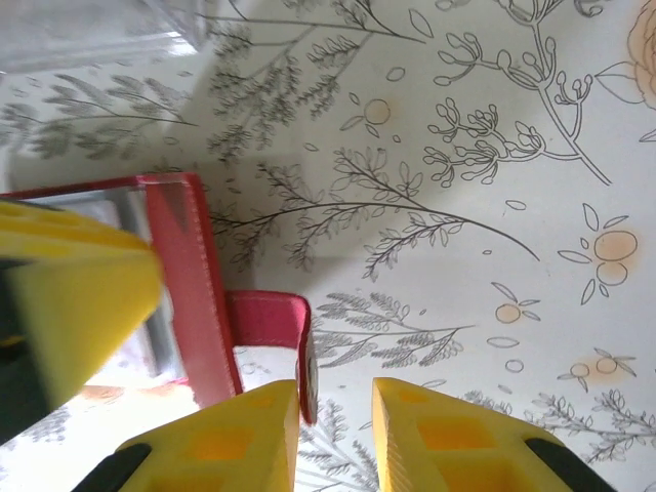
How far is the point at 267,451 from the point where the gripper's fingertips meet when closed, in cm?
3.4

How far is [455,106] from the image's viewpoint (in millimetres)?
136

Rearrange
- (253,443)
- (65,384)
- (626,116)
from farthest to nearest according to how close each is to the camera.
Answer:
(626,116)
(65,384)
(253,443)

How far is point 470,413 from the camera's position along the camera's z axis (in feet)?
0.23

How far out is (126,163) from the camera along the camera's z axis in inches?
6.88

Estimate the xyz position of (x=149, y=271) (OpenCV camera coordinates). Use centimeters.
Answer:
(-5.1, 0.7, 11.2)

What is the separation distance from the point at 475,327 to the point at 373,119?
0.291ft

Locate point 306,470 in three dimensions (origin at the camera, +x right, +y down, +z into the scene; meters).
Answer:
(-0.012, 0.113, 0.199)

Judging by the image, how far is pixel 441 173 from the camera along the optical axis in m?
0.14

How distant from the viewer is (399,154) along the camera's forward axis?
145 mm

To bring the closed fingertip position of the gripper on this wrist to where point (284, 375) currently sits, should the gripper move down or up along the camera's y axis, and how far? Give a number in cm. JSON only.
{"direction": "down", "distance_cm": 2.5}

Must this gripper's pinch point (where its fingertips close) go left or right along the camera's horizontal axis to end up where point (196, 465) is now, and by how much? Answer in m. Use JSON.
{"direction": "left", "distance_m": 0.021}

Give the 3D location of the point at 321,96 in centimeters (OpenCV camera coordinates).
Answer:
(-0.4, -5.4, 14.6)

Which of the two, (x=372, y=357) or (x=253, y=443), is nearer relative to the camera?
(x=253, y=443)

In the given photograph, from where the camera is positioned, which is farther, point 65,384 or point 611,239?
point 611,239

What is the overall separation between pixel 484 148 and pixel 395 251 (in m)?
0.05

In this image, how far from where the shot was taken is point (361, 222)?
15.6 cm

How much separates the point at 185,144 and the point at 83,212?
0.181ft

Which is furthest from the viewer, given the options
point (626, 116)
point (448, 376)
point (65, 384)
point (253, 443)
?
point (448, 376)

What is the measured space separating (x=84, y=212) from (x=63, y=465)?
0.597 feet

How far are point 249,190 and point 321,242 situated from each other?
0.04m

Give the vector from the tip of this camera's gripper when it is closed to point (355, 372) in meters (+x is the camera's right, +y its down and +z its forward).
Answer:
(0.009, 0.020, 0.083)

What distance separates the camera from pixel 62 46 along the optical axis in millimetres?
166

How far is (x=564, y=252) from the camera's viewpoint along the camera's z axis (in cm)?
14.0

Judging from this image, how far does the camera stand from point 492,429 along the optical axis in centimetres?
6.6

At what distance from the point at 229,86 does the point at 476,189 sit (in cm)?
10.0

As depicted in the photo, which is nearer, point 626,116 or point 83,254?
point 83,254
